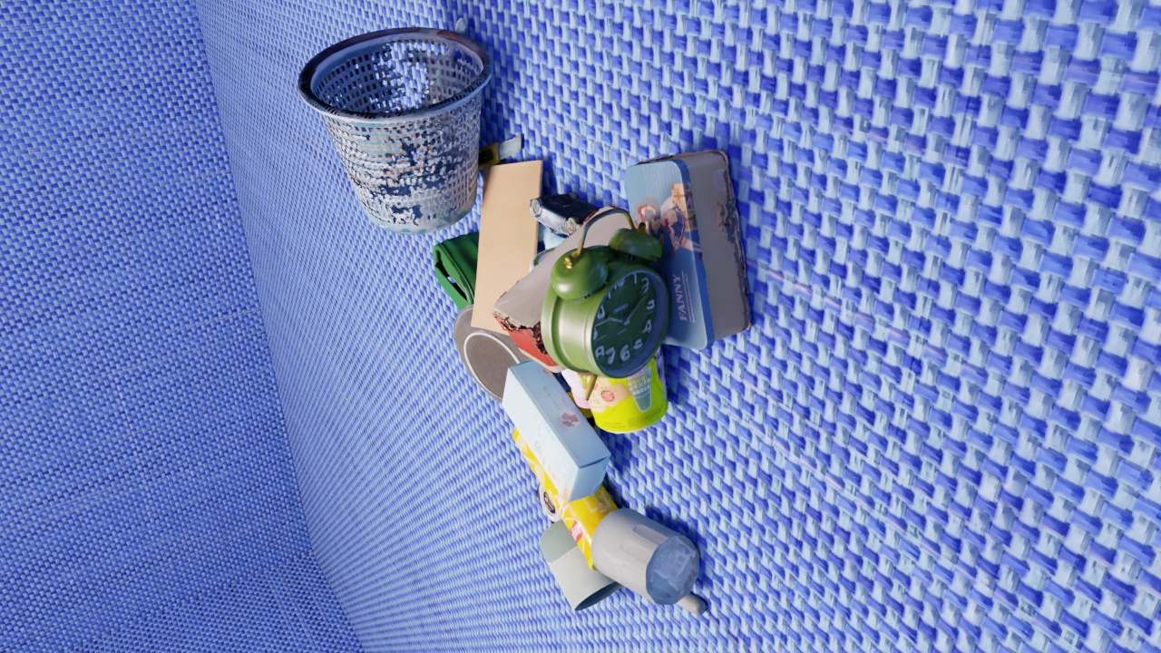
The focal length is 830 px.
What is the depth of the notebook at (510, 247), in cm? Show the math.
Edges: (516, 162), (500, 333)
True size: about 21.2 cm
Size in pixels = sqrt((516 - 500)^2 + (333 - 162)^2) = 172 px
Depth = focal length * true size / size in pixels = 830 * 21.2 / 172 = 102.3 cm
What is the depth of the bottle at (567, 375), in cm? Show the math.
Edges: (537, 256), (583, 410)
True size: about 18.4 cm
Size in pixels = sqrt((583 - 537)^2 + (410 - 256)^2) = 161 px
Depth = focal length * true size / size in pixels = 830 * 18.4 / 161 = 94.9 cm
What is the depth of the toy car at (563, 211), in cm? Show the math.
Edges: (529, 208), (598, 208)
True size: about 7.5 cm
Size in pixels = 598 - 529 = 69 px
Depth = focal length * true size / size in pixels = 830 * 7.5 / 69 = 90.2 cm
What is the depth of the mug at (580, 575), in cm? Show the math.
Edges: (544, 531), (603, 598)
True size: about 12.0 cm
Size in pixels = sqrt((603 - 544)^2 + (598 - 531)^2) = 89 px
Depth = focal length * true size / size in pixels = 830 * 12.0 / 89 = 111.9 cm
